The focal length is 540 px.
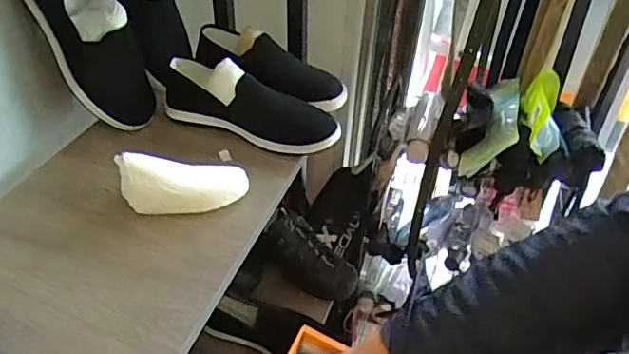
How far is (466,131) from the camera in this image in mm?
912

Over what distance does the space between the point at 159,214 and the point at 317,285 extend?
0.48 metres

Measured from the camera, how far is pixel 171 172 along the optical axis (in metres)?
0.60

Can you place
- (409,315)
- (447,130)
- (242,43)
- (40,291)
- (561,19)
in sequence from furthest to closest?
(561,19) > (447,130) > (242,43) > (40,291) > (409,315)

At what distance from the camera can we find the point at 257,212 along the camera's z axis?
0.62 m

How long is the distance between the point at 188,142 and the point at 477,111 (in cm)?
54.6

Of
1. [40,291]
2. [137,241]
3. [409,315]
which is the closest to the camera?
[409,315]

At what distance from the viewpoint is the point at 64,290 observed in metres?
0.53

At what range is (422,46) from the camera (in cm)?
147.9

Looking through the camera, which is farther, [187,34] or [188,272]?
[187,34]

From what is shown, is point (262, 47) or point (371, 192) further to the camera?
point (371, 192)

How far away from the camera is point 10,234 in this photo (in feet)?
1.91

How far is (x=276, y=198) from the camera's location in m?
0.65

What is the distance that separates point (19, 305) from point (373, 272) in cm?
99.2

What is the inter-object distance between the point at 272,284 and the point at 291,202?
0.780ft

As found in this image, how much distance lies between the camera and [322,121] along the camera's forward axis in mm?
720

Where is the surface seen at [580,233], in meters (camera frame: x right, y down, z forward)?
(0.170, 0.036, 0.345)

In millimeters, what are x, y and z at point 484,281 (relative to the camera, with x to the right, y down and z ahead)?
(113, 70, 362)

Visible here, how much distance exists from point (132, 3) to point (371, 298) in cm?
79.7

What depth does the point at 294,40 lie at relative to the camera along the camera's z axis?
2.822ft

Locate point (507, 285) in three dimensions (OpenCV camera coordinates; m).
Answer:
(0.124, 0.069, 0.346)

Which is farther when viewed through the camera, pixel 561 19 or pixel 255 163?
pixel 561 19

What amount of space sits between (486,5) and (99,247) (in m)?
1.12
